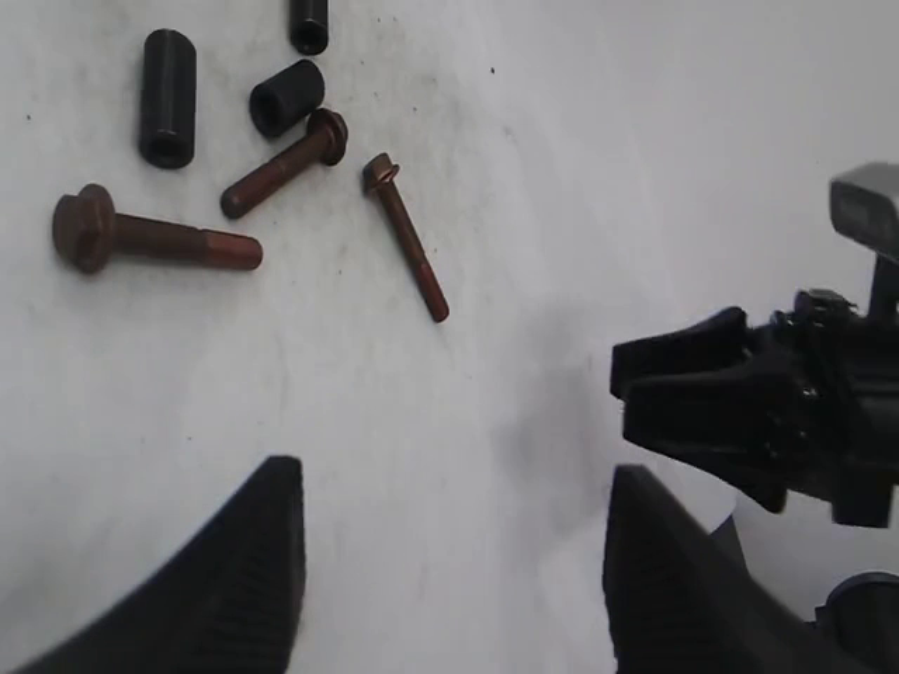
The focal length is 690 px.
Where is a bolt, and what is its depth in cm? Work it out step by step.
Location: (379, 174)
Endpoints: (375, 159), (425, 303)
Span in pixels = sqrt((425 - 375)^2 + (303 - 159)^2) = 152 px
True span ≈ 5.8 cm
Distance = focal length * true span / span in pixels = 690 * 5.8 / 152 = 26.3 cm
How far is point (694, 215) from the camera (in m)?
0.607
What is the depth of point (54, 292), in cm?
15.2
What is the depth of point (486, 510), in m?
0.263
